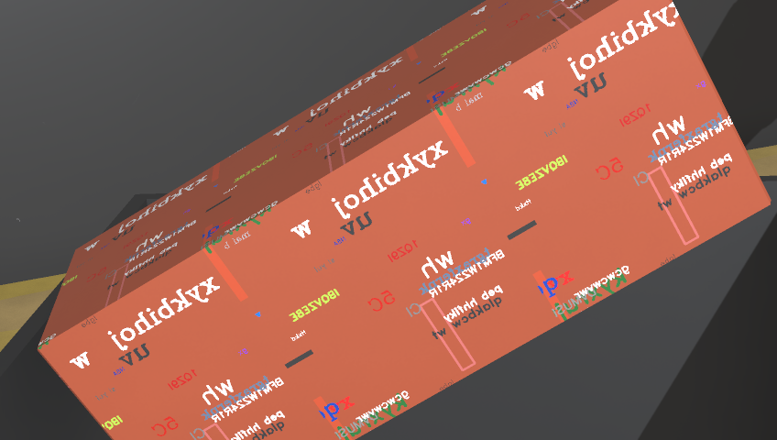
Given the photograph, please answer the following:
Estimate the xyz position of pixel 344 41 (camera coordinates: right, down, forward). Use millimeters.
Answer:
(-33, -131, 863)

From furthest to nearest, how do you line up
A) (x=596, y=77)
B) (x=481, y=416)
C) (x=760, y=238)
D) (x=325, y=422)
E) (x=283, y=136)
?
(x=481, y=416) → (x=760, y=238) → (x=283, y=136) → (x=325, y=422) → (x=596, y=77)

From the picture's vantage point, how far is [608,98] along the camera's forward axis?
30.8 centimetres

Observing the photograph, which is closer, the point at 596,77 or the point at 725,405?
the point at 596,77

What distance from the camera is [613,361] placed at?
18.40 inches

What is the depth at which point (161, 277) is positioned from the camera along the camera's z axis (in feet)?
1.035

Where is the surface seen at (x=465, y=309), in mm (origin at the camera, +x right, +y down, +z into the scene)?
(22, 25, 328)

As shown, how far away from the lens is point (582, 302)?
33.0cm

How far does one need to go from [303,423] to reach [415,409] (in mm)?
152

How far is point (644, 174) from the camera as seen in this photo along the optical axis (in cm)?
31.8

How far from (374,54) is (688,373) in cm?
46.6

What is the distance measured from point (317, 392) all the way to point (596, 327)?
16.5cm

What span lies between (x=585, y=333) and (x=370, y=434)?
0.100m

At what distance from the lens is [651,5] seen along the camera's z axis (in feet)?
0.985

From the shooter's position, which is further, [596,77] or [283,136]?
[283,136]

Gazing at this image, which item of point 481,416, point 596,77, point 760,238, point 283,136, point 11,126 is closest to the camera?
point 596,77

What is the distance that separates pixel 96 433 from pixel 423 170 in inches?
6.40

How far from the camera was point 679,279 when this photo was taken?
453mm

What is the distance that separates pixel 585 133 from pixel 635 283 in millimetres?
157

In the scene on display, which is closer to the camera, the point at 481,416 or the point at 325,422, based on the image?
the point at 325,422

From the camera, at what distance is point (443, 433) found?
485 mm

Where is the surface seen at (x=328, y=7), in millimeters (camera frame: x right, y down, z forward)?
(-44, -154, 851)

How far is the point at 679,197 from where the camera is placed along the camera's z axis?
321 mm
